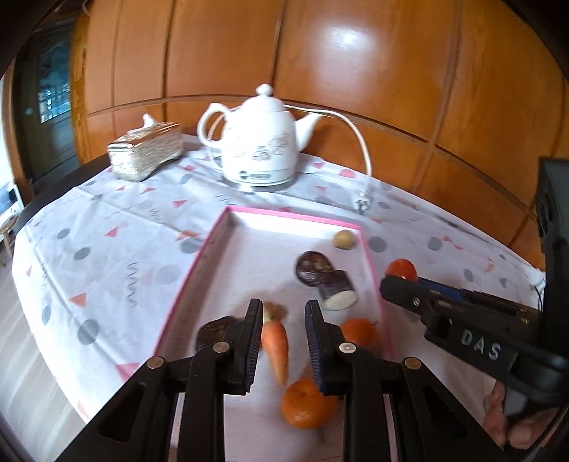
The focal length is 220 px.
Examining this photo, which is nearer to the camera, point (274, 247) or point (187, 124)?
point (274, 247)

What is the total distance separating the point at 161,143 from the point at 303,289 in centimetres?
45.0

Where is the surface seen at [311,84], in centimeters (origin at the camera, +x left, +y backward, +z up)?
(-6.4, -38.1, 36.1)

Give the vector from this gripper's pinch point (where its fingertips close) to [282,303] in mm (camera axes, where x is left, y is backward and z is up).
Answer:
(-1, -83, -21)

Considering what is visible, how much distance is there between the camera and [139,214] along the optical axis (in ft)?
0.998

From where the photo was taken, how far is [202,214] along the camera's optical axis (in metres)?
0.316

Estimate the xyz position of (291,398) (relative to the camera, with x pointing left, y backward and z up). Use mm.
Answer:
(-6, -120, -100)

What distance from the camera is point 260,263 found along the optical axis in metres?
0.252

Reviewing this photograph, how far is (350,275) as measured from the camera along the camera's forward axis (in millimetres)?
252

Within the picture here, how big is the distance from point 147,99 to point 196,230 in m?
0.636

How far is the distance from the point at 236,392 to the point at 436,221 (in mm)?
511

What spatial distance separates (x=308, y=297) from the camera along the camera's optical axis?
0.222 metres

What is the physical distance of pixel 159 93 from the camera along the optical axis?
49.0 cm

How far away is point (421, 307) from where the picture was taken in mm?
109

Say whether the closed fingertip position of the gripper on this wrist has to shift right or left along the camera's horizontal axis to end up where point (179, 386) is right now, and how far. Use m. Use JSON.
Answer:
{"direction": "left", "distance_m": 0.039}

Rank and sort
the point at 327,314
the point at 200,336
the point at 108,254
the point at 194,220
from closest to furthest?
the point at 200,336
the point at 327,314
the point at 108,254
the point at 194,220

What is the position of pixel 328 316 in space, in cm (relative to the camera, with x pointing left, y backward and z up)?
(-4.5, -20.7, -6.8)

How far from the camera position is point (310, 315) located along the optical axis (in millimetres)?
106

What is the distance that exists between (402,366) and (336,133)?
19.03 inches

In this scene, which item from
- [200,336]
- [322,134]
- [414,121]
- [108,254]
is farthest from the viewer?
[322,134]

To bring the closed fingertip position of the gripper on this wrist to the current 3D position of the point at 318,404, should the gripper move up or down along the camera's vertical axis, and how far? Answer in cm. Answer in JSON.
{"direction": "down", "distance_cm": 6.6}

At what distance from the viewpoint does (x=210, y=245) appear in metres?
0.237

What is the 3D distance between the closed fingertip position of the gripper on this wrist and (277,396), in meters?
0.083

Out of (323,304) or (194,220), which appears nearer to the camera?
(323,304)

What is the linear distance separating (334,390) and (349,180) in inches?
17.41

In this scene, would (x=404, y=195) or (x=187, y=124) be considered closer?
(x=404, y=195)

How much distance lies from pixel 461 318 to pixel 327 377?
0.059 metres
